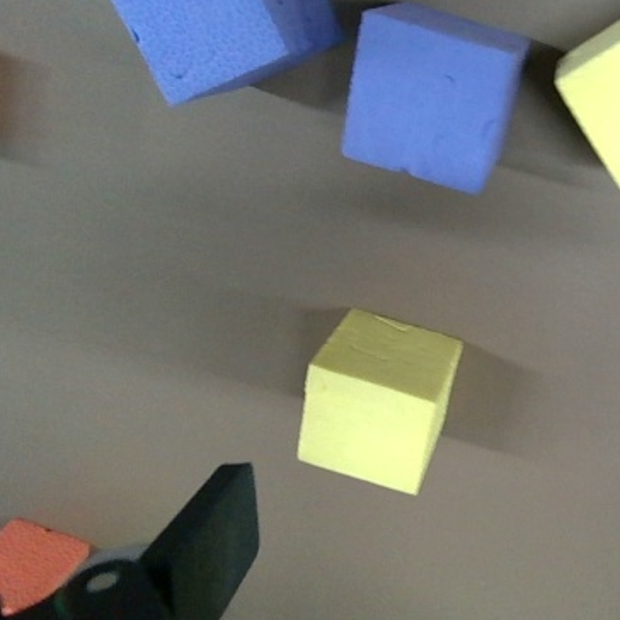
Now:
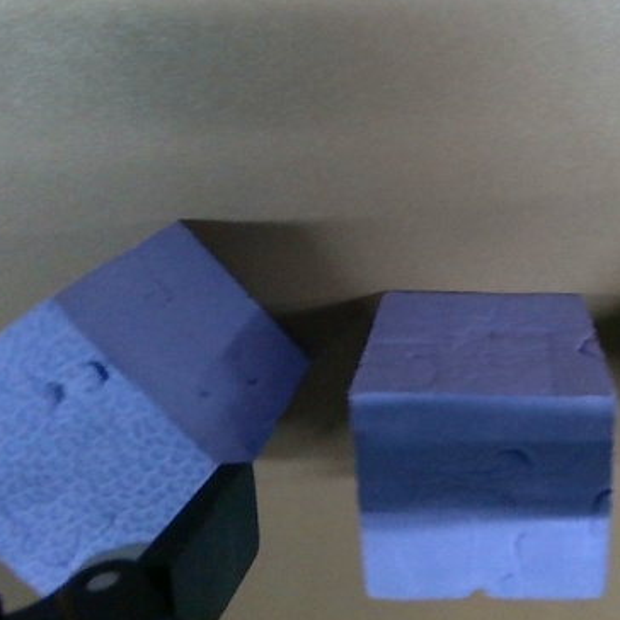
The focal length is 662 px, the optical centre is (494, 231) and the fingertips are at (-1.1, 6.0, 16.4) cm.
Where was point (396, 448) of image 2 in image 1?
[379, 54]
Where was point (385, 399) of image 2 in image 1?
[381, 20]
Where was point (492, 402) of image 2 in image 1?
[442, 39]
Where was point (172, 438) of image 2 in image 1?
[259, 9]
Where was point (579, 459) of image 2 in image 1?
[483, 93]
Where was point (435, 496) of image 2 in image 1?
[395, 93]
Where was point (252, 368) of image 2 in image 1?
[310, 14]
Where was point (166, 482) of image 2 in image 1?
[248, 38]
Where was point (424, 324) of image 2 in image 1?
[422, 14]
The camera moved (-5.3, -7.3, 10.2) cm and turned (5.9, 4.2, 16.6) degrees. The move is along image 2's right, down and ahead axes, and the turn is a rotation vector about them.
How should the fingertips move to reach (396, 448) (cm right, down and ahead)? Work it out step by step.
In image 1: (379, 54)
Lens distortion: small
With the camera's turn undone = (379, 54) rotated by (-5.9, -4.2, -16.6) degrees = (295, 169)
Shift in y = 169 − 448 = -279 px
Pixels from centre = 169 − 231 = -62 px
Depth = (focal length × move down − pixels from centre × move ahead) / shift = (662 × (-7.3) − (-62) × 10.2) / (-279) = (-4832.6 − (-632.4)) / (-279) = -4200.2 / (-279) = 15.1 cm
Right of the camera = (x − centre x) × depth / focal length = (396 − 494) × 15.1 / 662 = -2.2 cm
Down from the camera = (y − centre y) × depth / focal length = (448 − 231) × 15.1 / 662 = 4.9 cm
From the fingertips = (right, down, depth) − fingertips = (-2.2, 4.9, 15.1) − (-1.1, 6.0, 16.4) = (-1.1, -1.1, -1.3) cm
Between the fingers? maybe
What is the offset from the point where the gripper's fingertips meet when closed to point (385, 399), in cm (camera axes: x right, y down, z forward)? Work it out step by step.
In image 1: (381, 20)
Lens distortion: small
With the camera's turn undone = (381, 20) rotated by (-5.9, -4.2, -16.6) degrees = (288, 136)
Shift in y = 136 − 399 = -263 px
Pixels from centre = 136 − 231 = -95 px
Depth = (focal length × move down − pixels from centre × move ahead) / shift = (662 × (-7.3) − (-95) × 10.2) / (-263) = (-4832.6 − (-969)) / (-263) = -3863.6 / (-263) = 14.7 cm
Right of the camera = (x − centre x) × depth / focal length = (385 − 494) × 14.7 / 662 = -2.4 cm
Down from the camera = (y − centre y) × depth / focal length = (399 − 231) × 14.7 / 662 = 3.7 cm
From the fingertips = (right, down, depth) − fingertips = (-2.4, 3.7, 14.7) − (-1.1, 6.0, 16.4) = (-1.3, -2.3, -1.7) cm
Between the fingers? no
